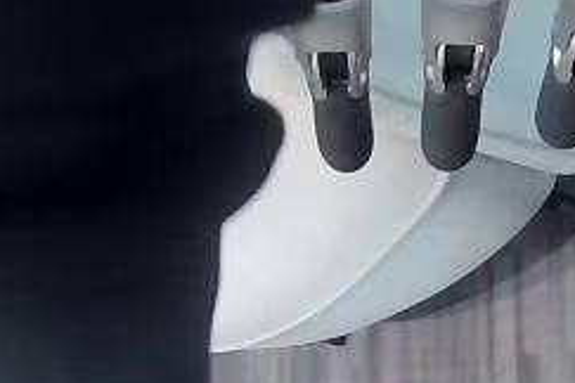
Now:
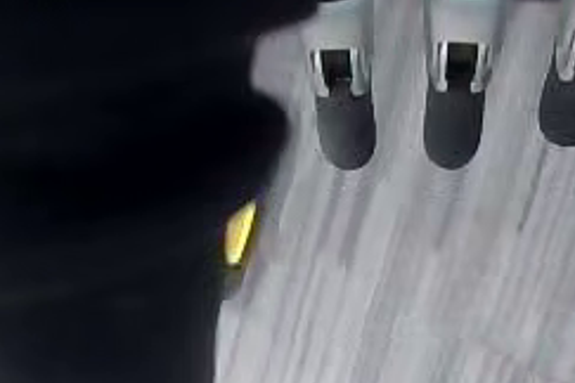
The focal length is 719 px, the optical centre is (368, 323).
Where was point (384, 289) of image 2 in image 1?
out of view
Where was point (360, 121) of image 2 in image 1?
on the gripper
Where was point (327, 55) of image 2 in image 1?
on the gripper
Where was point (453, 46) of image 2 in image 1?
on the gripper
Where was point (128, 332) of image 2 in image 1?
on the gripper
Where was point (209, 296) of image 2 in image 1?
on the gripper
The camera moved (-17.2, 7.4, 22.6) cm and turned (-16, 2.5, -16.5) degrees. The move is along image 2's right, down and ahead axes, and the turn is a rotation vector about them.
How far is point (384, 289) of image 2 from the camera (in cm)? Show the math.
Same point in image 1: out of view, so can't triangulate
Depth by eye ≈ 103.4 cm
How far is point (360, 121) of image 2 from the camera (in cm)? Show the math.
Same point in image 1: it moves with the camera, so can't triangulate
Depth by eye ≈ 15.6 cm
